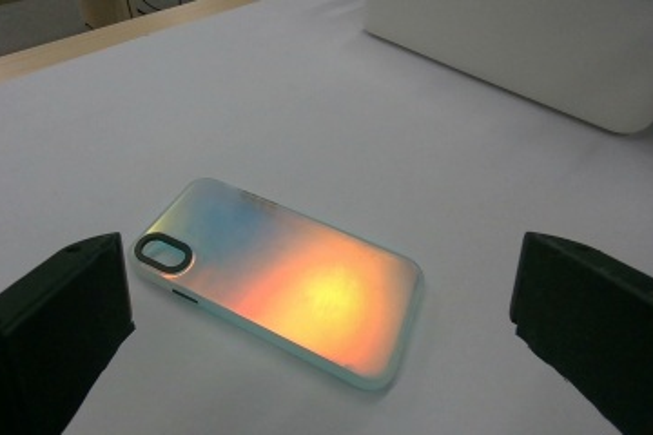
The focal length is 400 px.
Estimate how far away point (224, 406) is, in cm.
16.5
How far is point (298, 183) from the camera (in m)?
0.260
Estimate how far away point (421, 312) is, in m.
0.201
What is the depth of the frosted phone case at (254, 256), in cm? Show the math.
True span ≈ 14.9 cm
Opposite edges: (166, 212), (405, 334)
Span in the image = sqrt((405 - 166)^2 + (334 - 212)^2) = 268 px
Distance = focal length * true span / span in the image = 400 * 14.9 / 268 = 22.2 cm
